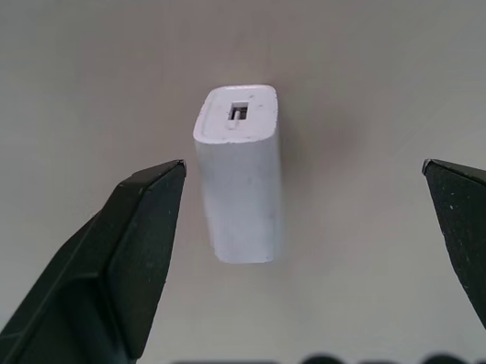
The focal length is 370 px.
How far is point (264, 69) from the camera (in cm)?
12.1
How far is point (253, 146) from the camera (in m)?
0.097
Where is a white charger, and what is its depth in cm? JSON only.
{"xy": [235, 131], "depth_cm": 10.0}
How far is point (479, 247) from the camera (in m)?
0.078
